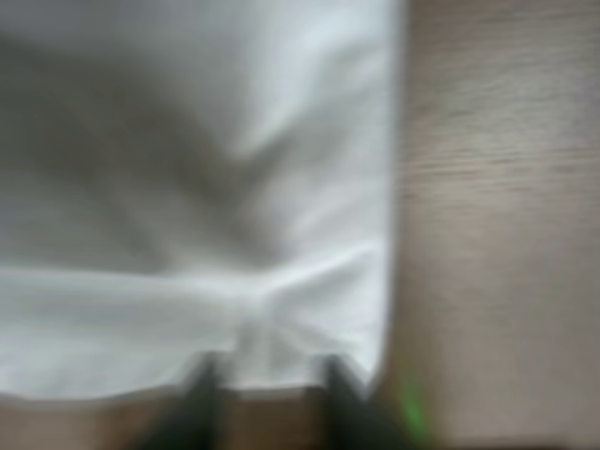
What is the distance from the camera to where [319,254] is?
0.420ft

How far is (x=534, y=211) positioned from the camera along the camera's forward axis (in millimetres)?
122

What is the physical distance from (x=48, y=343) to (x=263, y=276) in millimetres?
98

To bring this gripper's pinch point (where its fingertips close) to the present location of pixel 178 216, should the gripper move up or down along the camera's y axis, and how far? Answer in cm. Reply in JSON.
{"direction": "up", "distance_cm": 3.7}

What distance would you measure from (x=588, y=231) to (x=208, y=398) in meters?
0.122

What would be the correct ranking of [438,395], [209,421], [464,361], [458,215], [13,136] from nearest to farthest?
[209,421] → [13,136] → [458,215] → [464,361] → [438,395]

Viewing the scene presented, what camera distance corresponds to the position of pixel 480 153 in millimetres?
107

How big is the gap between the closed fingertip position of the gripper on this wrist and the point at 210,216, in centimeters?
4.6

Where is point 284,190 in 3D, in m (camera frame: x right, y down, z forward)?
(-0.005, -0.009, 0.111)

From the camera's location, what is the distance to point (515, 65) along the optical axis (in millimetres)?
92

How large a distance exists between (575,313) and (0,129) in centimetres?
19.8

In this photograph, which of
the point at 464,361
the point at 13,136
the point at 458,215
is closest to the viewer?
the point at 13,136

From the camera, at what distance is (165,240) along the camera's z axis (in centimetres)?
12.0

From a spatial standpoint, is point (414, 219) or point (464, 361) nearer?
point (414, 219)

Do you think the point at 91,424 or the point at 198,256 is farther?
the point at 91,424

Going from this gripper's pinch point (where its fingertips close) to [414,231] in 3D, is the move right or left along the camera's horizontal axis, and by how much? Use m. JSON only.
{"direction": "right", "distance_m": 0.042}

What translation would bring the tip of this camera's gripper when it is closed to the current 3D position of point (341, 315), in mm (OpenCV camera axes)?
(22, -1, 55)

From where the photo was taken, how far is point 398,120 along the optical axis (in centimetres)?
9.9

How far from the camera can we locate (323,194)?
113 mm

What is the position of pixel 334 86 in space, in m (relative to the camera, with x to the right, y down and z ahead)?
(0.008, -0.031, 0.092)

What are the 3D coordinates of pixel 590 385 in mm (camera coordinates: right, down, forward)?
(138, 77, 203)

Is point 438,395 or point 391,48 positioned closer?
point 391,48

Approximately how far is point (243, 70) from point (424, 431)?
0.754 ft

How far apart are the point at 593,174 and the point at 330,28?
83 millimetres

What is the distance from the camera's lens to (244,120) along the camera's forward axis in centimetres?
9.6

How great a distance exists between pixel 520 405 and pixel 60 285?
0.737ft

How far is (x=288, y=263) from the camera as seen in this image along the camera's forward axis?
130mm
